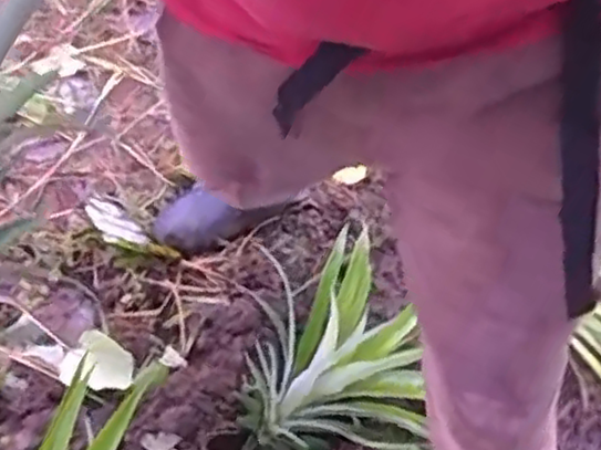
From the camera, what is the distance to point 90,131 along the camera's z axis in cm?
139.6

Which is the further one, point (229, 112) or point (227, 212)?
point (227, 212)

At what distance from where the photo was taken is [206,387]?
3.658 ft

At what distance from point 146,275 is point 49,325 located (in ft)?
0.544

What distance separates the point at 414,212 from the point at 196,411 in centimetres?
60.2

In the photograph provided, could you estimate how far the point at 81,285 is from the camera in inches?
47.61

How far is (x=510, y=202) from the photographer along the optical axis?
1.821 ft

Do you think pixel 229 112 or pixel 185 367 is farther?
pixel 185 367

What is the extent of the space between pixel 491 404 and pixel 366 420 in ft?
1.739

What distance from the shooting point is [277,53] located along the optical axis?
552mm

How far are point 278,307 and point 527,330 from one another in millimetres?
664

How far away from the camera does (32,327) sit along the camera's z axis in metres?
1.129

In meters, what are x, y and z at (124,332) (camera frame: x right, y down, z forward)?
(-0.266, 0.162, 1.151)

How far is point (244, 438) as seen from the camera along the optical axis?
3.696 ft

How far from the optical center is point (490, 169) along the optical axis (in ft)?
1.796

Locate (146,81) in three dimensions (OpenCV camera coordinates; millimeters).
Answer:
(-299, -279, 1482)

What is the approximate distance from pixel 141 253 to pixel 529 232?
0.797 metres

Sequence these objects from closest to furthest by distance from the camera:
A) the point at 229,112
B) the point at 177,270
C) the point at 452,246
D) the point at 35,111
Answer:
the point at 452,246, the point at 229,112, the point at 177,270, the point at 35,111

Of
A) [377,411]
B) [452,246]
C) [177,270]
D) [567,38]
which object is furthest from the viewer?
[177,270]

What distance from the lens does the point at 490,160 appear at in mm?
545

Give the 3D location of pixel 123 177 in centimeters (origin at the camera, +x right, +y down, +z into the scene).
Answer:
(-31.1, -8.4, 134.0)

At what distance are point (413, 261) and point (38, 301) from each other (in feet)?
2.446

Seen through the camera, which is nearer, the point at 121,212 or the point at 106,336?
the point at 106,336
